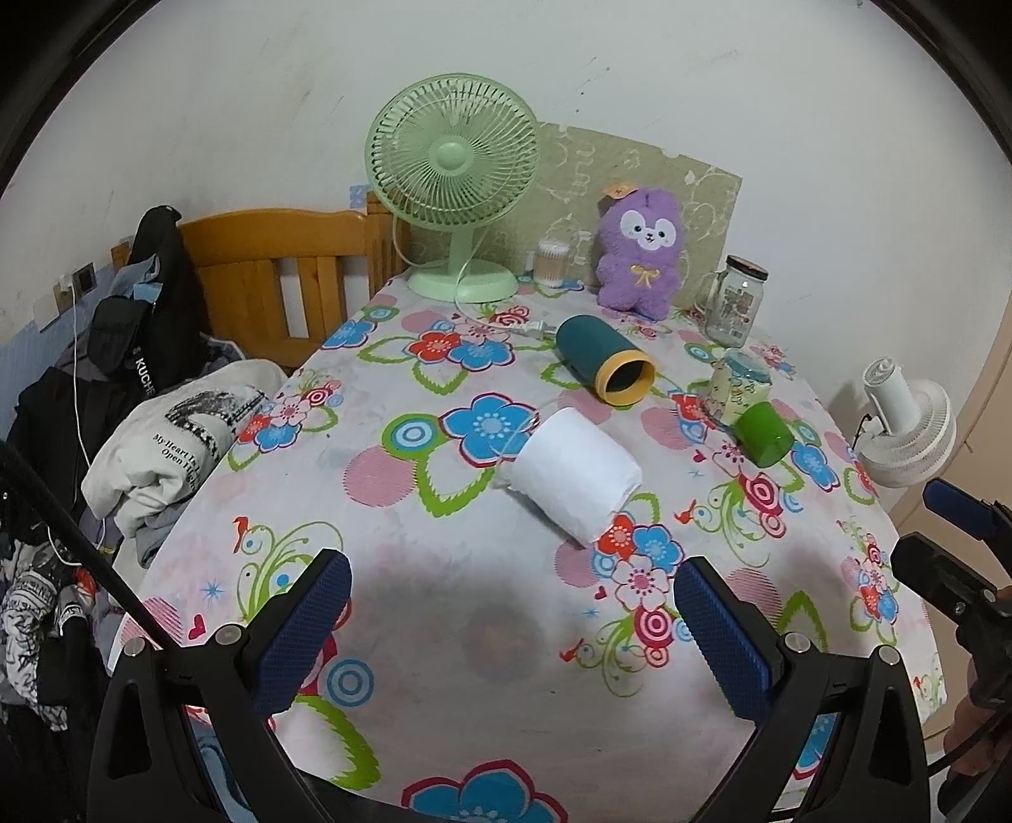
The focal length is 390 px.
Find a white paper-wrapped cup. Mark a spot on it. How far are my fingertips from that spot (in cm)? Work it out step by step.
Where the fingertips would meet: pixel (509, 543), depth ~ 13.1 cm
White paper-wrapped cup: pixel (577, 472), depth ~ 22.7 cm
Ahead = object depth - fingertip depth = 22.7 - 13.1 = 9.6 cm
Right of the fingertips ~ 4.0 cm
Down from the fingertips ~ -1.7 cm
Total distance = sqrt(ahead**2 + right**2 + down**2) = sqrt(9.6**2 + 4.0**2 + (-1.7)**2) = 10.5 cm
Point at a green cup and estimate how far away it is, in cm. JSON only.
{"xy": [764, 434], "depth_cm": 31.9}
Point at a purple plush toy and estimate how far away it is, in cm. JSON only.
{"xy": [641, 254], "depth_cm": 52.1}
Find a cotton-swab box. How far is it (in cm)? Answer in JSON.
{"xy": [552, 263], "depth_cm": 60.1}
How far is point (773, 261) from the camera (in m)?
0.560
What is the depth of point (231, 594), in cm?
18.8
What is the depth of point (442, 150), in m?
0.350
